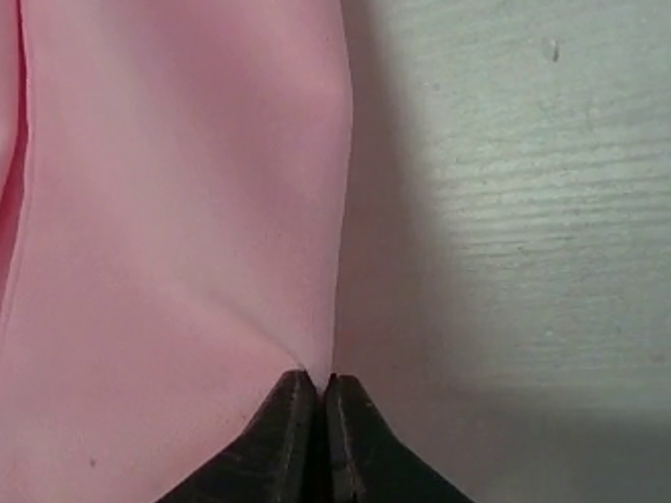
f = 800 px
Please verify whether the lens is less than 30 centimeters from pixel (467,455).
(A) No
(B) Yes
(B) Yes

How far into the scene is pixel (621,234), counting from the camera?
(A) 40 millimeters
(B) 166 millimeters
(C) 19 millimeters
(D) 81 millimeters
(B) 166 millimeters

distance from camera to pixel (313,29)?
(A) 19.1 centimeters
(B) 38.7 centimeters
(A) 19.1 centimeters

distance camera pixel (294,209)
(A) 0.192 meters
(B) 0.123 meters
(A) 0.192 meters

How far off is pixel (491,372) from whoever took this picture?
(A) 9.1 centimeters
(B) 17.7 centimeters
(B) 17.7 centimeters

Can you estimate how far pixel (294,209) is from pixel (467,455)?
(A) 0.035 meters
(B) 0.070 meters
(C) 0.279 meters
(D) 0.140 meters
(B) 0.070 meters

